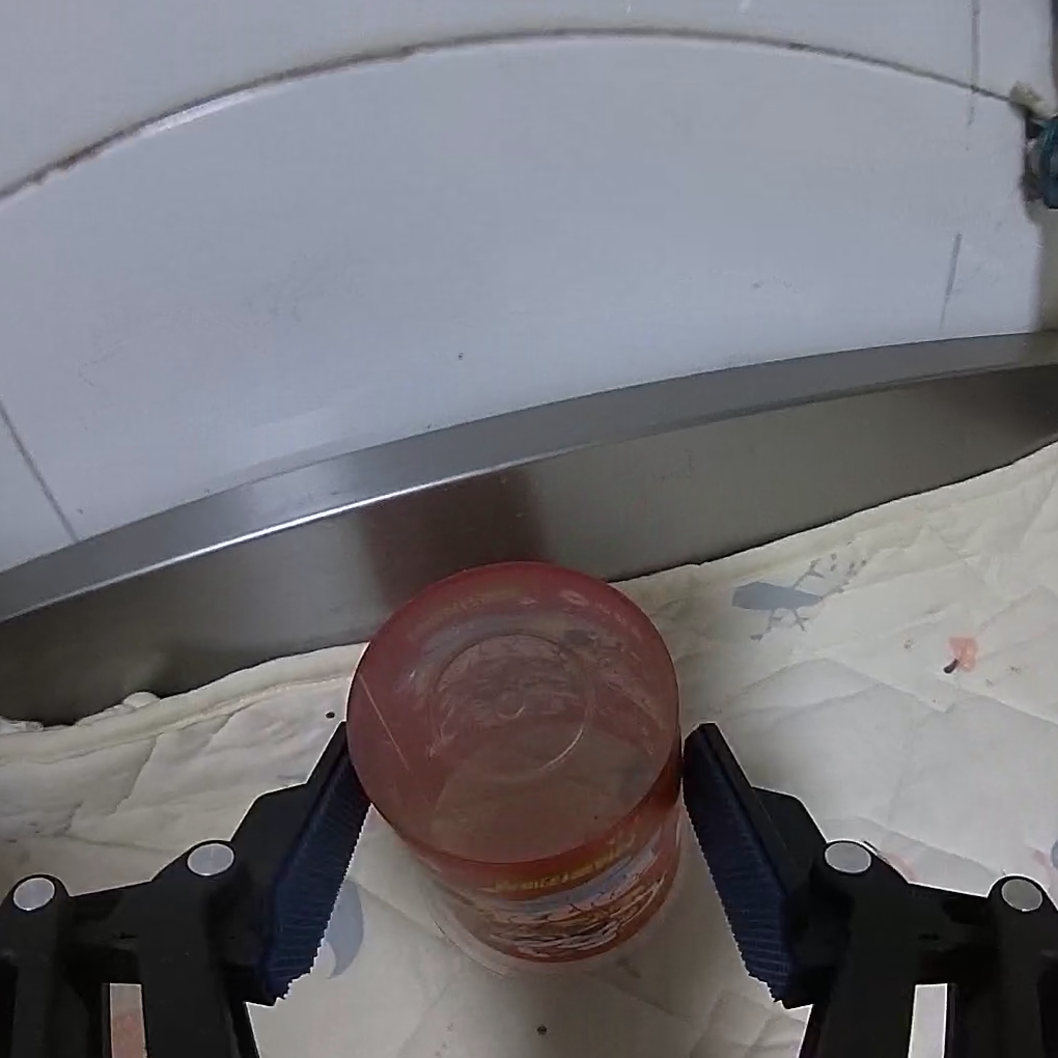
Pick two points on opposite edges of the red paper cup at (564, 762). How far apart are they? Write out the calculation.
True span ≈ 5.2 cm
Edges: (354, 765), (682, 761)
Span in pixels = √((682 − 354)² + (765 − 761)²) = 328 px
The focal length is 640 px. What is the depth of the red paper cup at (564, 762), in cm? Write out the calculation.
Distance = focal length × true span / span in pixels = 640 × 5.2 / 328 = 10.1 cm
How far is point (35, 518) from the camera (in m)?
0.155
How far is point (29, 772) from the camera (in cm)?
15.8
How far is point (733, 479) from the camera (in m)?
0.192
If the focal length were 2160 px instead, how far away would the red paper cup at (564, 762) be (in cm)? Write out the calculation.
Distance = focal length × true span / span in pixels = 2160 × 5.2 / 328 = 34.2 cm
